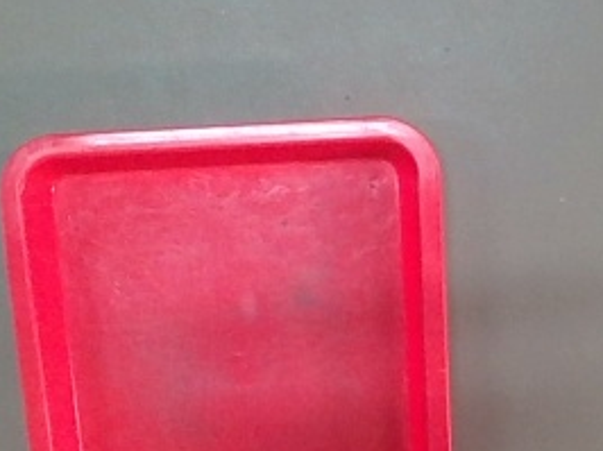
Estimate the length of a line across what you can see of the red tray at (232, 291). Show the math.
Physical size ≈ 26.3 cm
Opposite edges: (25, 394), (446, 372)
Size in pixels = √((446 − 25)² + (394 − 372)²) = 422 px
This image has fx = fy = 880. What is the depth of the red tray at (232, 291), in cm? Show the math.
Depth = focal length × physical size / size in pixels = 880 × 26.3 / 422 = 54.8 cm
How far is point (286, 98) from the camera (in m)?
0.544
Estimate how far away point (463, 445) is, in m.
0.589
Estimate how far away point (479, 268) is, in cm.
56.7
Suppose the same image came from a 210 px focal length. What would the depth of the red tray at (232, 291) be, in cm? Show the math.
Depth = focal length × physical size / size in pixels = 210 × 26.3 / 422 = 13.1 cm
